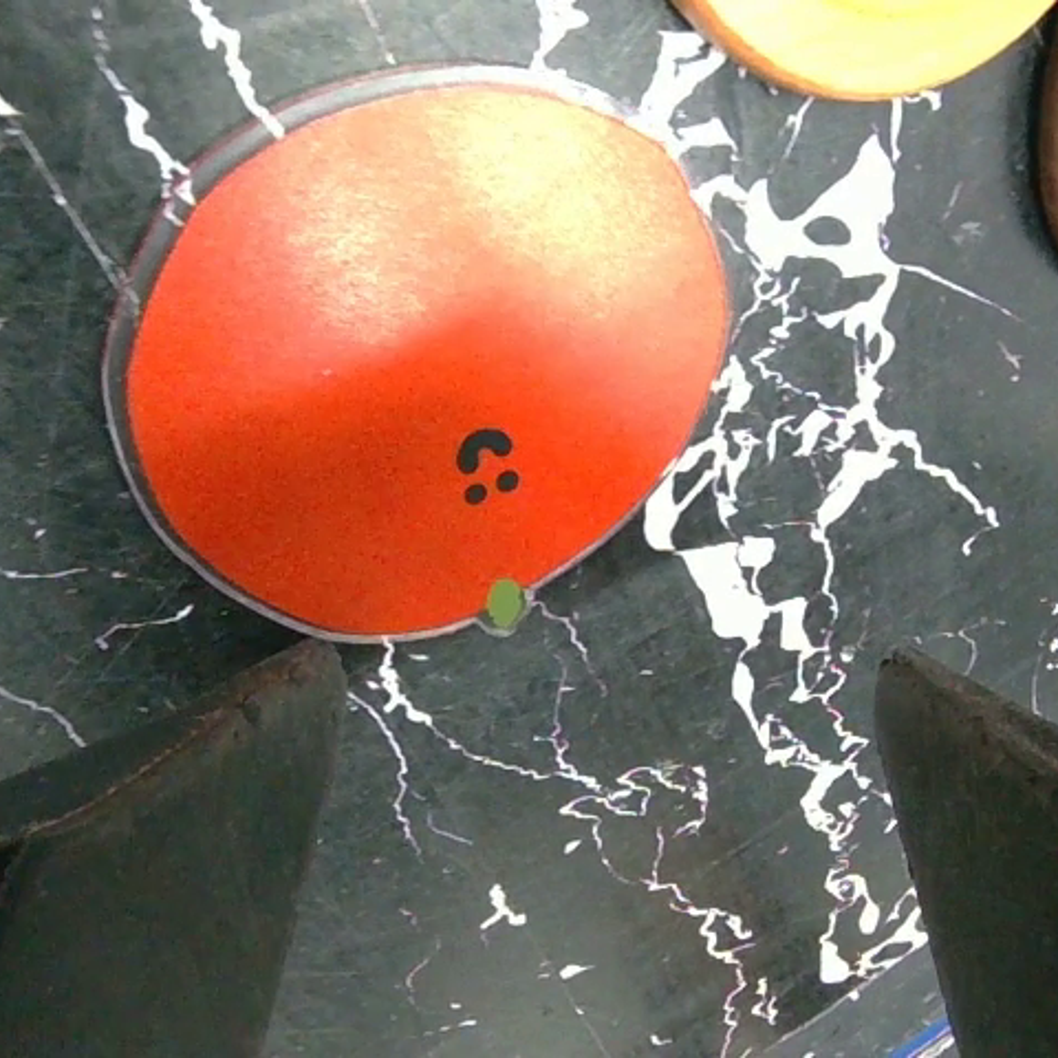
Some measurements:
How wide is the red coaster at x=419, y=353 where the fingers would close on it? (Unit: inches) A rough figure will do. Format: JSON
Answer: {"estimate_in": 3}
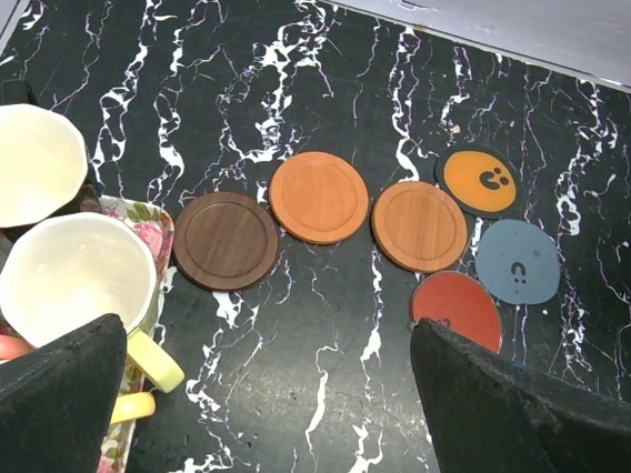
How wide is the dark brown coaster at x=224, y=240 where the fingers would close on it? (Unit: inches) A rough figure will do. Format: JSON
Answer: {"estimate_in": 3}
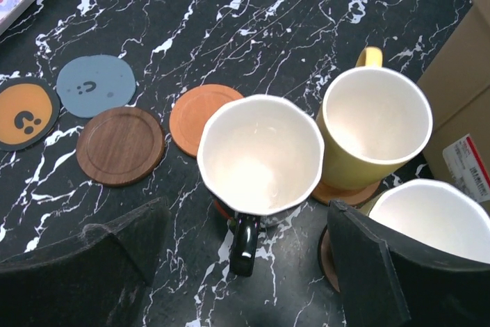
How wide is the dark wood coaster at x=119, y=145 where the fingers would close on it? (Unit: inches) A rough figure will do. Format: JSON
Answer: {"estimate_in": 3}
